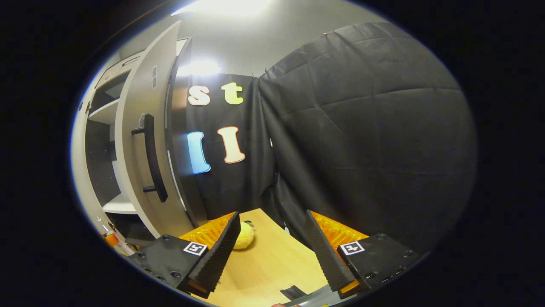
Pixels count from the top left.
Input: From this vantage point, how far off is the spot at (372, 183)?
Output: Approx. 0.426 m
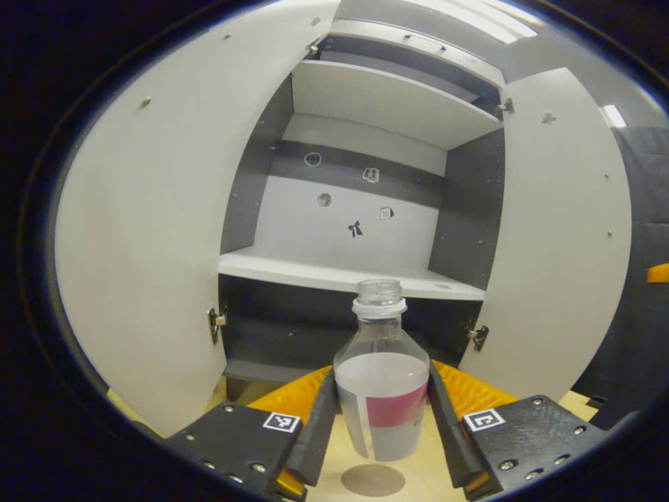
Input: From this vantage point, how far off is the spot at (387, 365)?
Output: Approx. 0.111 m
